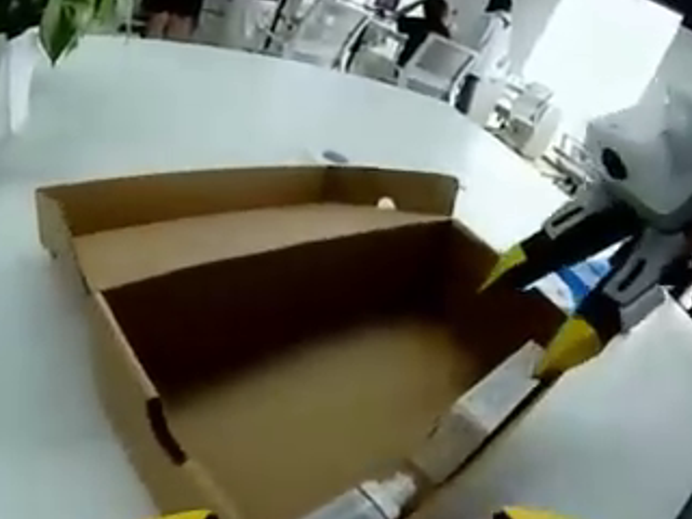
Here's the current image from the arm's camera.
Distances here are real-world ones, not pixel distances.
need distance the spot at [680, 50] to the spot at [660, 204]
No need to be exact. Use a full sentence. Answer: Measured in 3D, the distance from the spot at [680, 50] to the spot at [660, 204] is 5.42 m.
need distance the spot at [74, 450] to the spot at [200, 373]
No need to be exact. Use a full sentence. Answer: Measured in 3D, the distance from the spot at [74, 450] to the spot at [200, 373] is 0.09 m.
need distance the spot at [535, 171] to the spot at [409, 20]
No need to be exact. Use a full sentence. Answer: Measured in 3D, the distance from the spot at [535, 171] to the spot at [409, 20] is 2.50 m.
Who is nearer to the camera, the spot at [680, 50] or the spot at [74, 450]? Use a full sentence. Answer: Of the spot at [680, 50] and the spot at [74, 450], the lower depth value goes to the spot at [74, 450].
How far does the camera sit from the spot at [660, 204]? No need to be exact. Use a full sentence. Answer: The spot at [660, 204] has a depth from the camera of 0.22 m.
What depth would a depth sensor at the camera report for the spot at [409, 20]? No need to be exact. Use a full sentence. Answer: In camera coordinates, the spot at [409, 20] has a depth of 3.06 m.
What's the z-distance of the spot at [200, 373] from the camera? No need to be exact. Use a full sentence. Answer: The spot at [200, 373] appears at a camera distance of 0.26 m.
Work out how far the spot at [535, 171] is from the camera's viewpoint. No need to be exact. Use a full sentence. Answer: The range from the camera to the spot at [535, 171] is 1.10 m.
